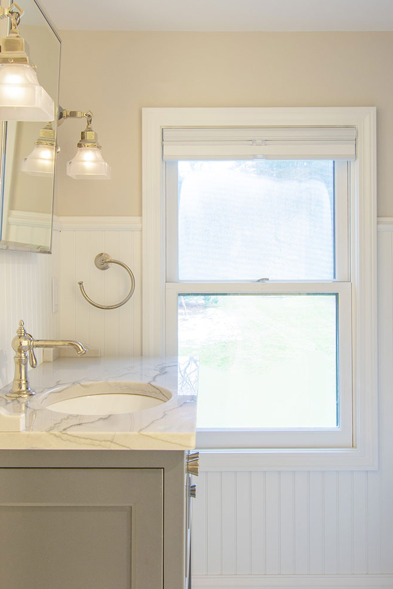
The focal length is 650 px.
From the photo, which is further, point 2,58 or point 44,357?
point 44,357

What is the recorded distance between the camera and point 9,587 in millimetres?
1320

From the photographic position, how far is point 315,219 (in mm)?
2695

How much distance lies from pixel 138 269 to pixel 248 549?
1190 millimetres

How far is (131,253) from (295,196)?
2.32 ft

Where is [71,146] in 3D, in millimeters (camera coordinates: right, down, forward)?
(-494, -580, 2581)

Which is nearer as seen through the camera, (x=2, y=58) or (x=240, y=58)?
(x=2, y=58)

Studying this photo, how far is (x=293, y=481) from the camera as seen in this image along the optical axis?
8.41 feet

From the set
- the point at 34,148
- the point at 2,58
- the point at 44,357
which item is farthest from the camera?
the point at 44,357

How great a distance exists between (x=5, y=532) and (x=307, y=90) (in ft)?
6.59

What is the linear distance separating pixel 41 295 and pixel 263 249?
0.93 metres

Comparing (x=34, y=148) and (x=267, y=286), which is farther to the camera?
(x=267, y=286)

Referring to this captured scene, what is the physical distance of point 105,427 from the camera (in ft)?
4.31

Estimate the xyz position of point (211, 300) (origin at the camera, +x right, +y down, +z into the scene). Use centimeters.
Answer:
(6, 3, 267)

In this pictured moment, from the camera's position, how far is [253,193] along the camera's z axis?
2674 mm

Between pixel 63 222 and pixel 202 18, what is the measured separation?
929 millimetres

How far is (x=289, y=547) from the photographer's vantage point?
255 centimetres

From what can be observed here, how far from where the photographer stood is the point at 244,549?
8.33 ft

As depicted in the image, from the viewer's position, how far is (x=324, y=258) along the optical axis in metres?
2.70

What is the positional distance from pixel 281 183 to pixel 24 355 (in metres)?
1.42

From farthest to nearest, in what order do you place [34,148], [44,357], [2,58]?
1. [44,357]
2. [34,148]
3. [2,58]

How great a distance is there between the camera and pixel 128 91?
260cm

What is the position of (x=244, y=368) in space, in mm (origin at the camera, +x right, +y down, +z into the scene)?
(194, 302, 2664)
